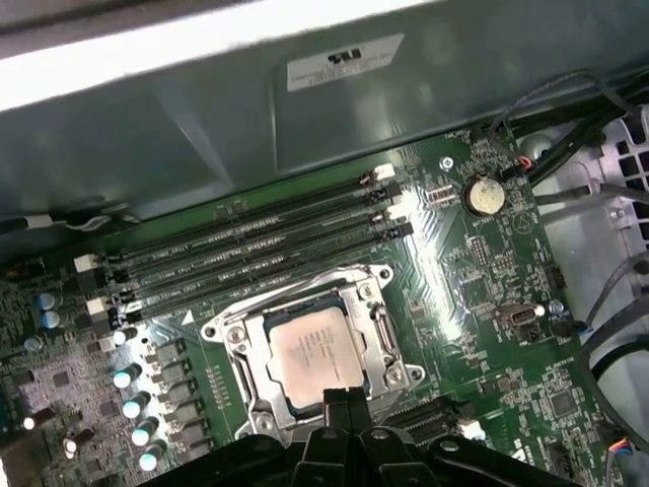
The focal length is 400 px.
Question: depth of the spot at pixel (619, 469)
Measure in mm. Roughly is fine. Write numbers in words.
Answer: two hundred twenty-three millimetres

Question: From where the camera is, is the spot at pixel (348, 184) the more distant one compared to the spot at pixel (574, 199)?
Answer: no

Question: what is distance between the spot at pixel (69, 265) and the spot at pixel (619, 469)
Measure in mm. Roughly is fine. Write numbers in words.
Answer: three hundred fourteen millimetres

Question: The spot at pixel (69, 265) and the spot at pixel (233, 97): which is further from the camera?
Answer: the spot at pixel (69, 265)

